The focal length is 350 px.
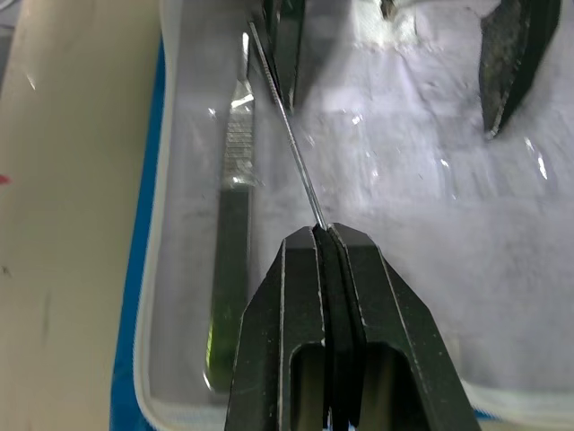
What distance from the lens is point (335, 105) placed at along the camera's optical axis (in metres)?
0.13

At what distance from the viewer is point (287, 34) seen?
0.12 m

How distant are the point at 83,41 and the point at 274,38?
0.313ft

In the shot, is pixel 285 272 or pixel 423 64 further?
pixel 423 64

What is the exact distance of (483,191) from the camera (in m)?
0.12

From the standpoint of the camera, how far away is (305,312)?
0.06 meters

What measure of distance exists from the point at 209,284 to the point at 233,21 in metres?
0.10

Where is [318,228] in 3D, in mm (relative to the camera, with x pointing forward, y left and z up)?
(92, -8, -4)

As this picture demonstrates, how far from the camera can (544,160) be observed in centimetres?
12.8

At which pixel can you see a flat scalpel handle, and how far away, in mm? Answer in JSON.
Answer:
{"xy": [235, 180], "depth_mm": 121}

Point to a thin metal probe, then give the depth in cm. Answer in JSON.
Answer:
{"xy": [289, 127], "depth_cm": 12.9}

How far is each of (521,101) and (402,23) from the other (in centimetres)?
5.8

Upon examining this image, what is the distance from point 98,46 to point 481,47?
163mm

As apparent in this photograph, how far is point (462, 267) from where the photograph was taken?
114mm

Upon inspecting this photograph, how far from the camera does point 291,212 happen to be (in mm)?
119

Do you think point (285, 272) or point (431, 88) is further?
point (431, 88)

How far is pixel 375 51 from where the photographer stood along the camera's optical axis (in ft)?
0.46

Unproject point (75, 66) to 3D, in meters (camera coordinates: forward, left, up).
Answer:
(0.154, 0.094, 0.065)
